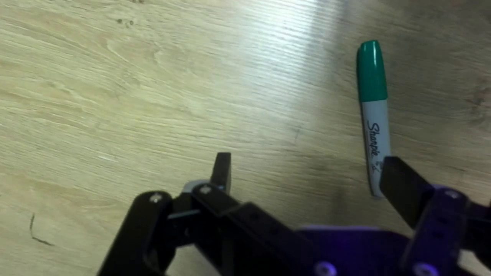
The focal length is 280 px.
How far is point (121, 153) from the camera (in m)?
0.277
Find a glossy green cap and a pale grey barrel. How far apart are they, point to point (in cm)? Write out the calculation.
Glossy green cap: at (373, 73), depth ≈ 23.5 cm
Pale grey barrel: at (377, 130), depth ≈ 23.7 cm
Offset across the image ≈ 4.8 cm
Depth offset = 23.7 − 23.5 = 0.2 cm
Distance = √(offset across the image² + depth offset²) = √(4.8² + 0.2²) = 4.8 cm
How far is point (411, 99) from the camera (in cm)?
25.1
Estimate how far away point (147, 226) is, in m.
0.092
